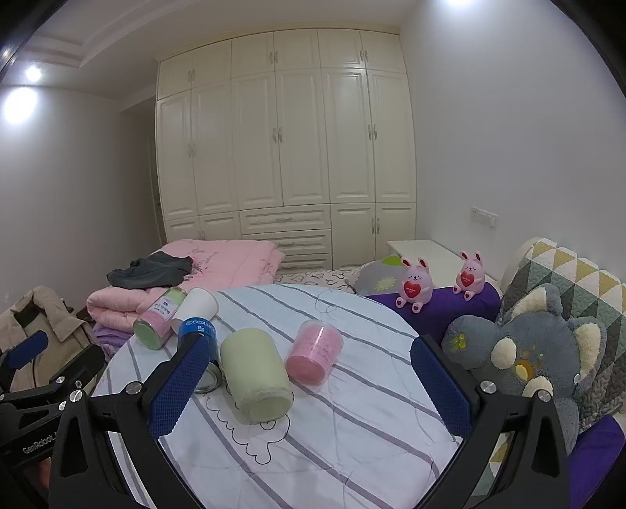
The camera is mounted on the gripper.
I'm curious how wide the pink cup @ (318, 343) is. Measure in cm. 5.6 centimeters
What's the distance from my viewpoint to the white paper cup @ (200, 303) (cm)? 40.1 centimeters
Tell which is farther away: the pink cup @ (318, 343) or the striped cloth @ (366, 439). the pink cup
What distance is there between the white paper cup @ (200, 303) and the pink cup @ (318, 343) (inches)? 9.2 inches
